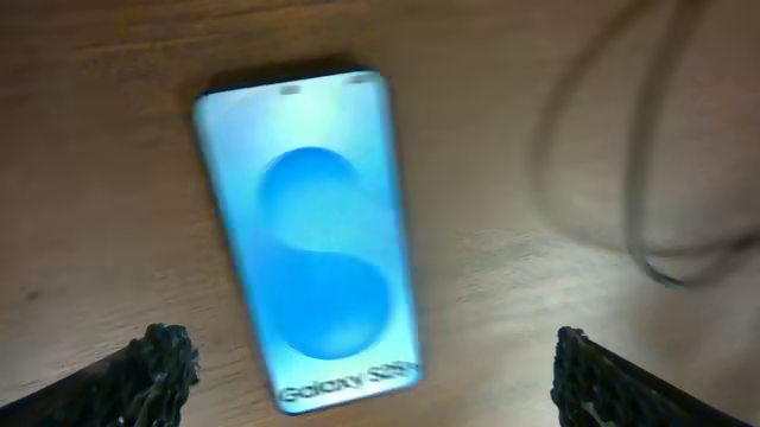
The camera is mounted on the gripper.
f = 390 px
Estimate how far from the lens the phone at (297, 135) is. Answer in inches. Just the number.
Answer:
6.1
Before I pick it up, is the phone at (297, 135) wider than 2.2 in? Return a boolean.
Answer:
True
